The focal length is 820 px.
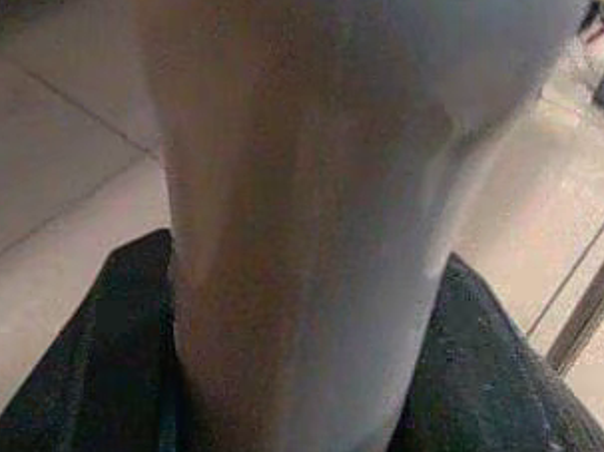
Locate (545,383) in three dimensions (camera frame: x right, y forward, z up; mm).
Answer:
(19, 67, -12)

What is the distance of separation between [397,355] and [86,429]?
24 millimetres

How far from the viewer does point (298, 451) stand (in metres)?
0.07

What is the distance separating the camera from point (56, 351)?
69 mm

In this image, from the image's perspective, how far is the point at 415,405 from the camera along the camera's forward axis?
6.6 centimetres

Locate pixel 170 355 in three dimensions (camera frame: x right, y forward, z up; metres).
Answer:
(-0.011, 0.069, -0.011)

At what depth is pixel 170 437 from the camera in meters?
0.06

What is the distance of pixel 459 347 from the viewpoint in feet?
0.22

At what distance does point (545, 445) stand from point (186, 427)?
29mm

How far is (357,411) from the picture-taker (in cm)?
6.5

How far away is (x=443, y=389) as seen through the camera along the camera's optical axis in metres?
0.07

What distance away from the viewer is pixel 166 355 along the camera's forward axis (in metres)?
0.07

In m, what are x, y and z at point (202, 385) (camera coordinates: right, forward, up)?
(-0.008, 0.067, -0.013)

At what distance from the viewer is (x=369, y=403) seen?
0.07 metres
